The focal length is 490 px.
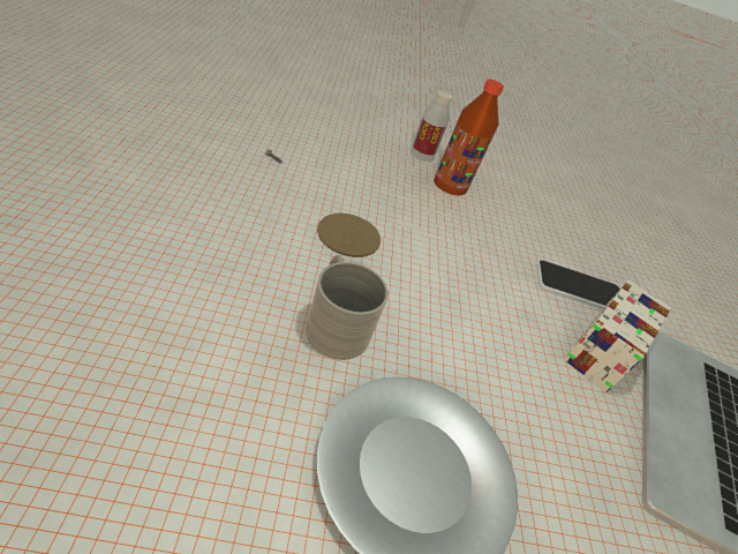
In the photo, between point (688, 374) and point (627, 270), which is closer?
point (688, 374)

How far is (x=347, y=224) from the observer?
2.411 ft

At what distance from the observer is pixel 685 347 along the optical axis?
71.9 cm

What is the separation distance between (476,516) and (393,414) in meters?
0.124

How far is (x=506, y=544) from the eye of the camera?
17.26 inches

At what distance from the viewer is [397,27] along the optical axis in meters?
1.552

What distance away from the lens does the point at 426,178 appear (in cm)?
90.5

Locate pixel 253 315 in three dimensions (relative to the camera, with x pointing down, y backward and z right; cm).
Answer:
(4.5, -56.9, -13.6)

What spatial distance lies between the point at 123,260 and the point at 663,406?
694 mm

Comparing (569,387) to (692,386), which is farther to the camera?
(692,386)

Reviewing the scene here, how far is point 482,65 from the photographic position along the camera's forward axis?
1.497 meters

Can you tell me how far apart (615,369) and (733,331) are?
1.175 ft

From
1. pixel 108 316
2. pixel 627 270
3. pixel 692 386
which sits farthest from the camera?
pixel 627 270

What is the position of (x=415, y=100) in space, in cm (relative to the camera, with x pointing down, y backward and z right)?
(-41.9, -115.7, 11.1)

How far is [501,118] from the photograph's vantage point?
4.002 ft

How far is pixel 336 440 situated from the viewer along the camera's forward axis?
47.0 cm

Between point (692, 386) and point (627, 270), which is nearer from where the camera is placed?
point (692, 386)

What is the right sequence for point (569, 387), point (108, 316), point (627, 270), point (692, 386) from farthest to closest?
point (627, 270)
point (692, 386)
point (569, 387)
point (108, 316)

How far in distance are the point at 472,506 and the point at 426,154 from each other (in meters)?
0.659

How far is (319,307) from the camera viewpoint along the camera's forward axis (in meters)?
0.520

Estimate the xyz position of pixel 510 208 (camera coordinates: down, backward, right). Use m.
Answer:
(-0.128, -0.906, 0.264)

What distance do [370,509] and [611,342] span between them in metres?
0.360

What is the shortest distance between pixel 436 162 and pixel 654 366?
1.723 feet
